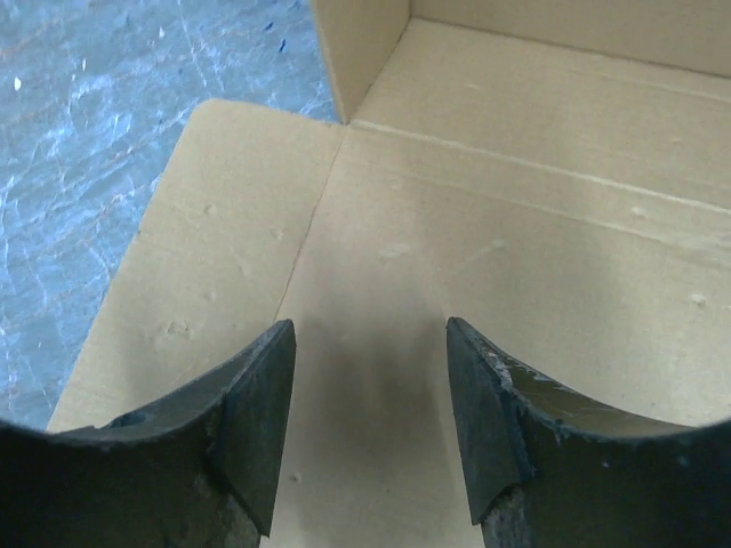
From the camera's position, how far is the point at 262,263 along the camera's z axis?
17.4 cm

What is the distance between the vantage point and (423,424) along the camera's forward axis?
0.153 m

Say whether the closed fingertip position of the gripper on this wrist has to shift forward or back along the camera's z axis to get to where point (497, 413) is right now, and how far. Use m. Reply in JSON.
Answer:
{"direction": "back", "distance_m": 0.062}

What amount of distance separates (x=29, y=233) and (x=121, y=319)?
0.061 metres

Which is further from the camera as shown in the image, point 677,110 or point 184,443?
point 677,110

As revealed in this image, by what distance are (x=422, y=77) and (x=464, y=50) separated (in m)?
0.022

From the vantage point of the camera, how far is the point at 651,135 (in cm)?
17.3

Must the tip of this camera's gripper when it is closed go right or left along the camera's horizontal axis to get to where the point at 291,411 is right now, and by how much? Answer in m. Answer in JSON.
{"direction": "left", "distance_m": 0.026}

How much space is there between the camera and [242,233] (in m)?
0.178

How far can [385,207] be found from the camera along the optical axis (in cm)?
17.5

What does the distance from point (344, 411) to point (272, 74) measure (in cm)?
14.7

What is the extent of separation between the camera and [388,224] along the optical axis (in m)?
0.173

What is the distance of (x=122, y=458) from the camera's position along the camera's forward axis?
0.048 m

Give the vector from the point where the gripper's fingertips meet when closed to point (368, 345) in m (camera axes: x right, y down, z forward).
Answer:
(0.001, 0.007, 0.013)

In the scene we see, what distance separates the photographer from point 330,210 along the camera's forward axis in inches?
6.98

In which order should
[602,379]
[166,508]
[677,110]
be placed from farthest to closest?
[677,110]
[602,379]
[166,508]

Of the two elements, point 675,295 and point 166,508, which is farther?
point 675,295

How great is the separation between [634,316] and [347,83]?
13.6 cm

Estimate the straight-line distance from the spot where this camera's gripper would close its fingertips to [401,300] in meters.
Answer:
0.022

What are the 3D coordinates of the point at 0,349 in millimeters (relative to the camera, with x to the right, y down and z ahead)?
(-147, 30, 175)

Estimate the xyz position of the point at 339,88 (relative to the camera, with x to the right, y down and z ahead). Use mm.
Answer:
(-13, -71, 170)

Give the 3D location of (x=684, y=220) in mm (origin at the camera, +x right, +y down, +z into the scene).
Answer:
(115, -19, 163)

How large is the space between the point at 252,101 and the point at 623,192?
15.6cm

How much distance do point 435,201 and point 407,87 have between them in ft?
0.177

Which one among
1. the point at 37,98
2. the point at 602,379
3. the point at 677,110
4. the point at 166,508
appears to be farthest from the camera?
the point at 37,98

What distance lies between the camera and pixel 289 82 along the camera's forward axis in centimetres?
19.5

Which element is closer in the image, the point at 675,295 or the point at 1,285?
the point at 675,295
